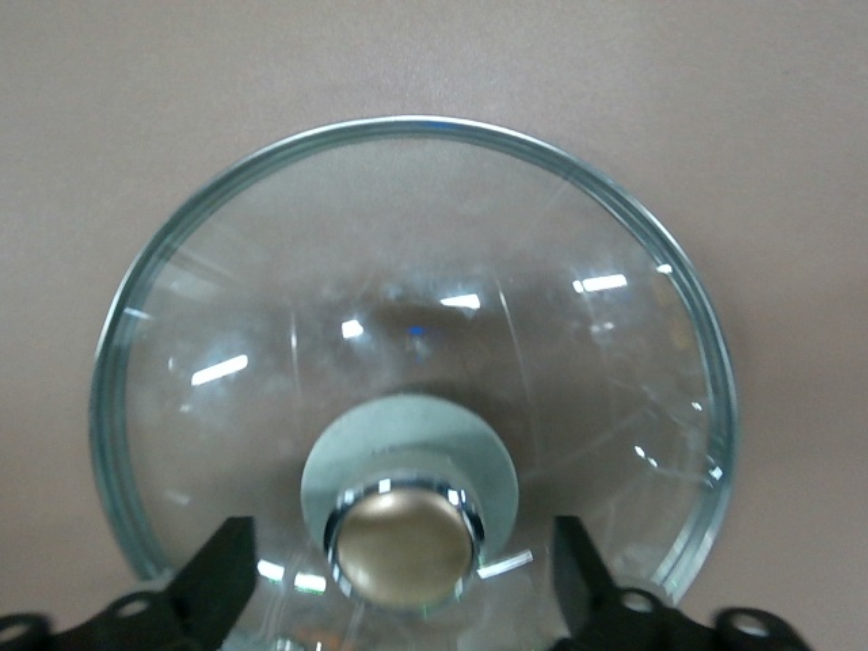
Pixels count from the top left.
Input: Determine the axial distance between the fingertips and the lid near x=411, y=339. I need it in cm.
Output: 3.4
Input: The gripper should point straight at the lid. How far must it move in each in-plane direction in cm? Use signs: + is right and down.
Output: [0.1, -5.6]
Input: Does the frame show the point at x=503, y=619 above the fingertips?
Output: no
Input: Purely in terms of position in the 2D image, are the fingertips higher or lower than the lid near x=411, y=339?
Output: lower
